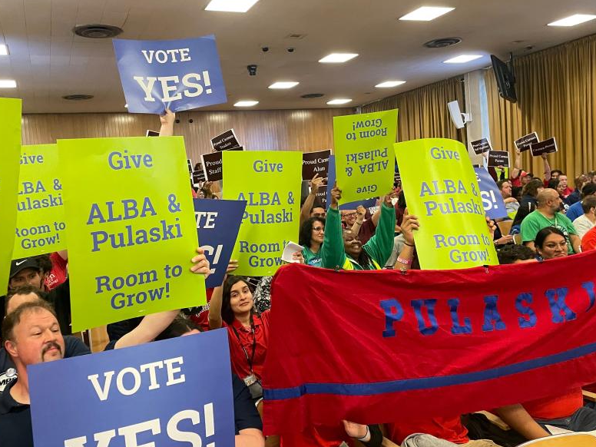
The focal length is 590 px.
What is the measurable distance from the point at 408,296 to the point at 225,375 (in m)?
1.05

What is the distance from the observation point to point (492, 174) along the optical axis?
8772mm

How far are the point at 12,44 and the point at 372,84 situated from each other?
7.99 meters

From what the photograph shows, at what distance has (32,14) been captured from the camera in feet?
22.3

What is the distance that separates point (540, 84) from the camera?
11.6m

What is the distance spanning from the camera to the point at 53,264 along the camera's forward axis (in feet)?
13.9

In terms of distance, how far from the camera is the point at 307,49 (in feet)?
31.6

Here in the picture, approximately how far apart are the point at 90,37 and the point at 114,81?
326 centimetres

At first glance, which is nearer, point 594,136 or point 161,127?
point 161,127

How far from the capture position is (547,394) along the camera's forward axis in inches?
112

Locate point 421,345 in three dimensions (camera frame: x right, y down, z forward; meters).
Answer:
(0.54, 0.53, 2.62)

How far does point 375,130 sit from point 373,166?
237 millimetres

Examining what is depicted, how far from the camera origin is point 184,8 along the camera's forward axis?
276 inches

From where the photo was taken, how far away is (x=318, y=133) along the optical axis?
17736mm

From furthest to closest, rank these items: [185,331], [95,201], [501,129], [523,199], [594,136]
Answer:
[501,129] → [594,136] → [523,199] → [185,331] → [95,201]

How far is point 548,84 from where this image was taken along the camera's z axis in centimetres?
1146

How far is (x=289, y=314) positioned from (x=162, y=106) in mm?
1301

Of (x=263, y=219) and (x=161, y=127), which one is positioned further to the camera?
(x=263, y=219)

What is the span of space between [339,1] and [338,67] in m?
4.22

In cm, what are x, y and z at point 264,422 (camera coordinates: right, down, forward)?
(-13, 79, 239)

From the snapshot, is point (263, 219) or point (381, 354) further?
point (263, 219)

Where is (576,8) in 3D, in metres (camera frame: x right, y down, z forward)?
(4.02, -3.11, 8.60)

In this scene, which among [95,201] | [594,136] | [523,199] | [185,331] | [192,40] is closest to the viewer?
[95,201]
